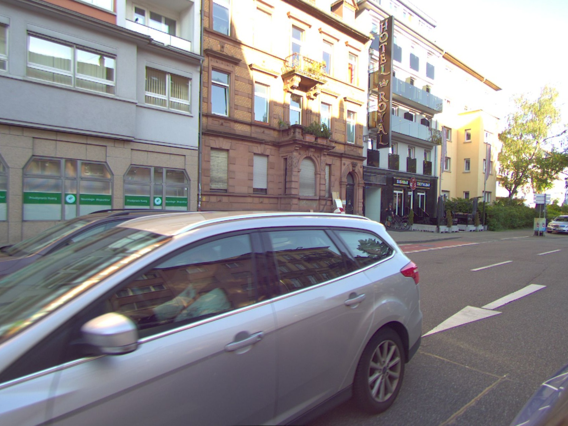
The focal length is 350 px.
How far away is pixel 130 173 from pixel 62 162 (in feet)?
8.92

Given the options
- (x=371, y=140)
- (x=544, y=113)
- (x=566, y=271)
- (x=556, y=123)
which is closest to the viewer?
(x=566, y=271)

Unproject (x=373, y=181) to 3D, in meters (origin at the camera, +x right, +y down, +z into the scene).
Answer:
(6.48, -2.22, 25.84)

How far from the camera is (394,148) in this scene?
2833 centimetres

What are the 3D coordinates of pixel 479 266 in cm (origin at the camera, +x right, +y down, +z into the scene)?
(534, 141, 990)

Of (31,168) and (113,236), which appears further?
(31,168)

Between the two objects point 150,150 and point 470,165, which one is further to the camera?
point 470,165

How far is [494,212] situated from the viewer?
98.7 ft

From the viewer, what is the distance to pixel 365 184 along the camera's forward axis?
994 inches

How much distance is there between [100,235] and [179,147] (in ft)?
47.5

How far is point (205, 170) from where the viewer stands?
1688 cm

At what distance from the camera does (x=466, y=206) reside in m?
31.1

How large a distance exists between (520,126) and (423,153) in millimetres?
12150

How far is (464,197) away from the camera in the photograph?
105 ft

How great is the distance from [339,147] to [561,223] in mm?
20057

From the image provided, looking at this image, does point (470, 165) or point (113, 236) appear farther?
point (470, 165)

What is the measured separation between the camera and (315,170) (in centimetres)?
2066

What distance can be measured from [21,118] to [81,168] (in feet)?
8.81

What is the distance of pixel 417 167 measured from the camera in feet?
98.3

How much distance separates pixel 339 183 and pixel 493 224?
592 inches

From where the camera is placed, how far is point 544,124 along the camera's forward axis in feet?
109

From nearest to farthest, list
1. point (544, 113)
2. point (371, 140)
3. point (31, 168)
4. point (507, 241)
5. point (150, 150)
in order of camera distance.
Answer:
point (31, 168)
point (150, 150)
point (507, 241)
point (371, 140)
point (544, 113)

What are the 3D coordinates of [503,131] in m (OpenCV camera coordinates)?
(24.82, -8.88, 40.78)
